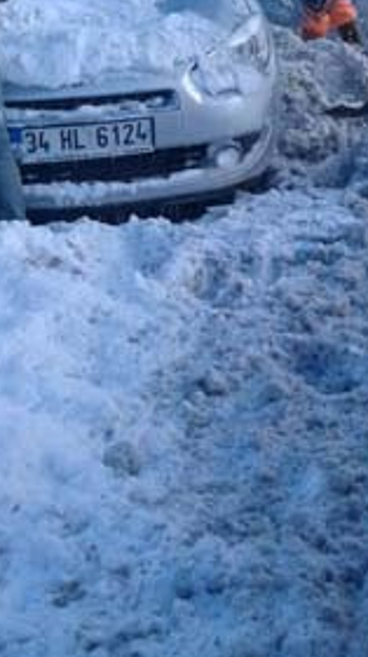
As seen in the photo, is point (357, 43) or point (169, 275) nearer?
point (169, 275)

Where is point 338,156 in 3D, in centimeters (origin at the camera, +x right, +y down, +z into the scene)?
(70, -78, 563)

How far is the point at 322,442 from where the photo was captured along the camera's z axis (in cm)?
340

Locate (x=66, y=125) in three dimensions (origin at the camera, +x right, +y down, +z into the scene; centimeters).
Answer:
(-47, -80, 491)

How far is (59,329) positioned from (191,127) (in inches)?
53.9

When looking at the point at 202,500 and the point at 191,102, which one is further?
the point at 191,102

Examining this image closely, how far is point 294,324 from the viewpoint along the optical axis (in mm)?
4065

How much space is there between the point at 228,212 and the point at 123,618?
257cm

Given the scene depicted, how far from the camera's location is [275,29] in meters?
8.40

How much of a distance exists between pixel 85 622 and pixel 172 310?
1585mm

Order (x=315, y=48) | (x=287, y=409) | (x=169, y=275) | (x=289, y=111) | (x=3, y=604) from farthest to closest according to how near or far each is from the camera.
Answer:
(x=315, y=48) → (x=289, y=111) → (x=169, y=275) → (x=287, y=409) → (x=3, y=604)

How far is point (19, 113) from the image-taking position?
16.1 feet

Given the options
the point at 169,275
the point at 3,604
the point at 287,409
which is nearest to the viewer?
the point at 3,604

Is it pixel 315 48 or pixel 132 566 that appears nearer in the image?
pixel 132 566

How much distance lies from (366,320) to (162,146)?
1360 mm

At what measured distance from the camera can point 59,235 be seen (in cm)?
467

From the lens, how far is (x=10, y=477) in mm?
3243

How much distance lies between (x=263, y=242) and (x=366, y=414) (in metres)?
1.29

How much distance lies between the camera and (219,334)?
4052 mm

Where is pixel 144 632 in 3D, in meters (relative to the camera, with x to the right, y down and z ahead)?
(-0.09, 0.65, 2.75)

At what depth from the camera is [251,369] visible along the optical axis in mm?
3819

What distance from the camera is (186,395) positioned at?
3.73 m

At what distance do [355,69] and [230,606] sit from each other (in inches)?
191
